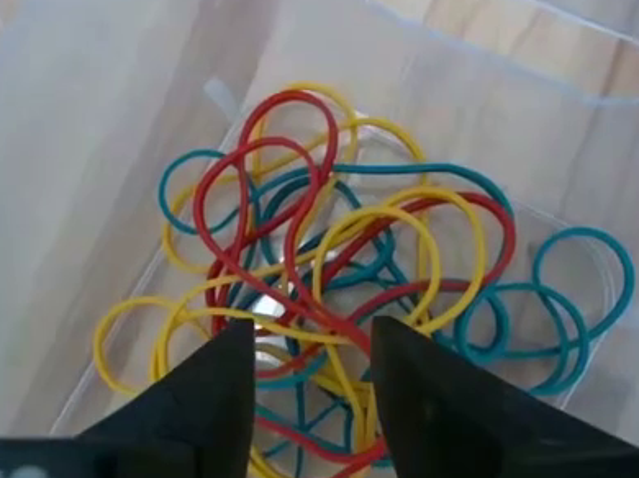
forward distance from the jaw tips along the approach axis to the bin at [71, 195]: 0.076m
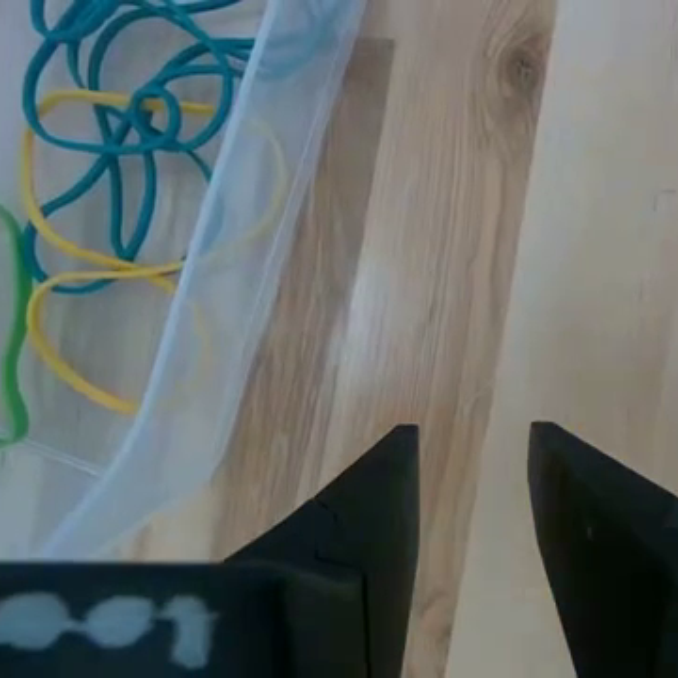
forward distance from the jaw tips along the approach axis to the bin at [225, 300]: 0.076m
